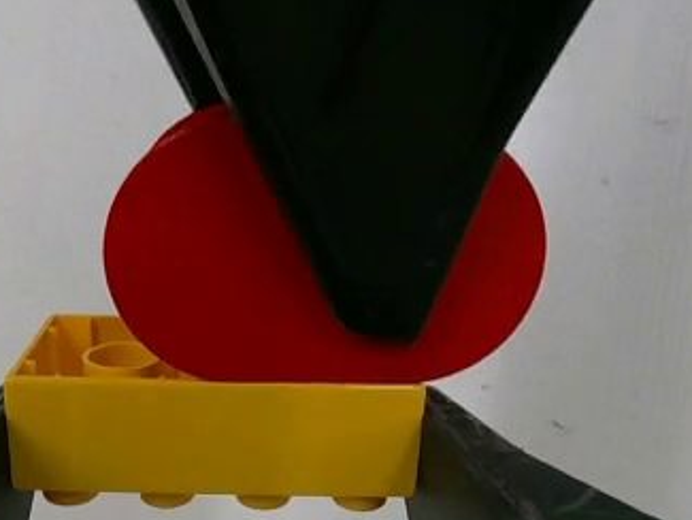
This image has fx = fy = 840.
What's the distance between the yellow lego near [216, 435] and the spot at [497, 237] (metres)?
0.051
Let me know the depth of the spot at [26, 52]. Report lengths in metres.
0.460
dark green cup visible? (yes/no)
No.
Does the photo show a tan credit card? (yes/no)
No.
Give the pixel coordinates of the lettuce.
Not visible.
